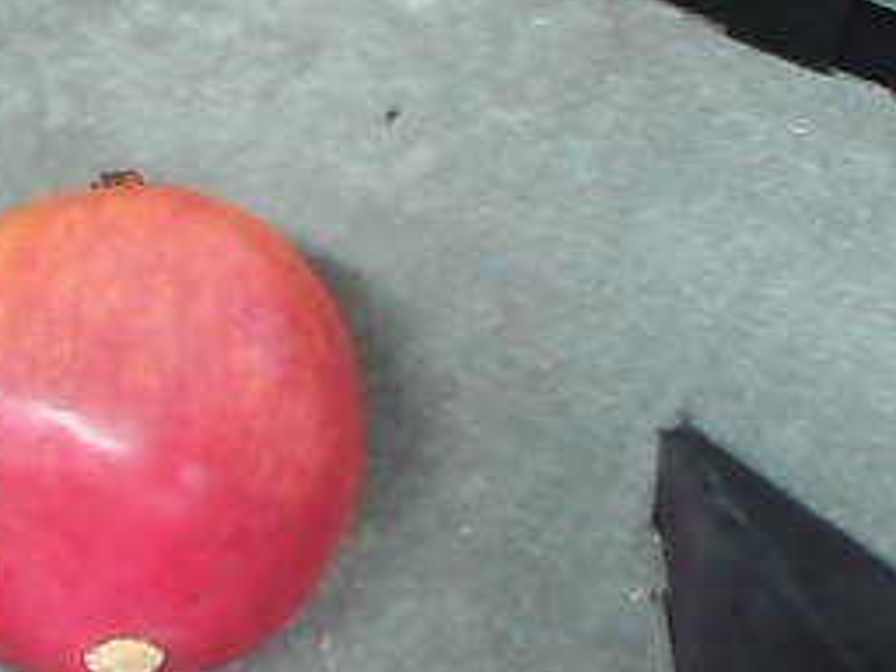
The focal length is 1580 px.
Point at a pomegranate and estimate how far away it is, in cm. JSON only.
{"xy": [138, 355], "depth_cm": 23.4}
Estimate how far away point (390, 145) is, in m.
0.336
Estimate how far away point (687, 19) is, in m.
0.346
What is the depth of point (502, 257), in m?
0.317
